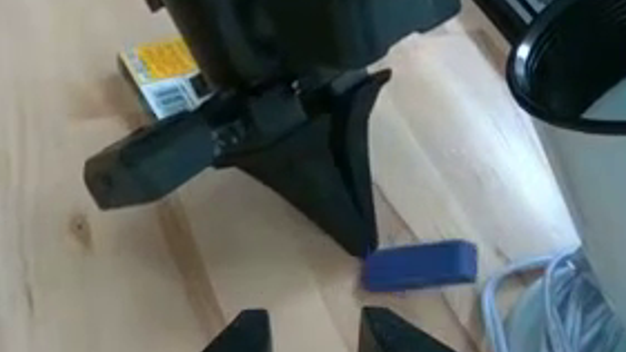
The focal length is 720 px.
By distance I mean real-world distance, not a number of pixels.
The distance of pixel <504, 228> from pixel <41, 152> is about 23.3 centimetres.
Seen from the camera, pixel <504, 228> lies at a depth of 36.9 centimetres.
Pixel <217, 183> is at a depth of 35.6 centimetres.
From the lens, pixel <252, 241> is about 33.8 centimetres away.
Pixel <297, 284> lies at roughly 32.6 centimetres from the camera.
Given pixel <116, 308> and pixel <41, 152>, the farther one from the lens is pixel <41, 152>.
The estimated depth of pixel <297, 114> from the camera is 30.5 centimetres.
